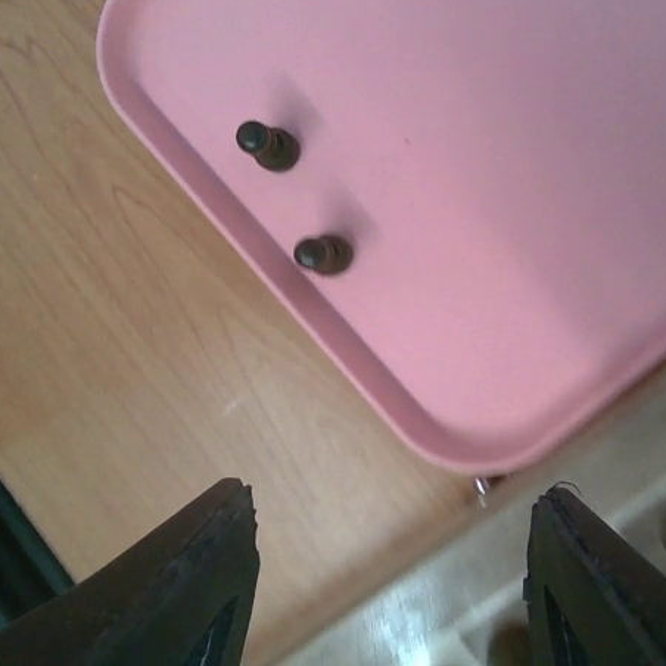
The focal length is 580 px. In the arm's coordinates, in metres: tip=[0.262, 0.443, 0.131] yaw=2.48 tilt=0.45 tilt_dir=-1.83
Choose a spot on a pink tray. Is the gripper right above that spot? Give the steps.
Pink tray: at (562, 153)
Going straight down, the gripper lands at: (457, 397)
Offset right in the image ~ 0.035 m
Offset up in the image ~ 0.083 m
Image right, in the arm's axes = (cos(yaw), sin(yaw)) = (cos(2.48), sin(2.48)) = (-0.789, 0.614)
Image up, in the arm's axes = (-sin(yaw), cos(yaw)) = (-0.614, -0.789)
Move = offset right * image right + offset up * image up = 0.035 * (-0.789, 0.614) + 0.083 * (-0.614, -0.789) = (-0.079, -0.044) m
Goal = tip + move = (0.262, 0.443) + (-0.079, -0.044) = (0.183, 0.399) m
Distance to move = sqrt((-0.079)**2 + (-0.044)**2) = 0.090 m
Lined up (within 0.02 m)? 0.090 >= 0.02, so no
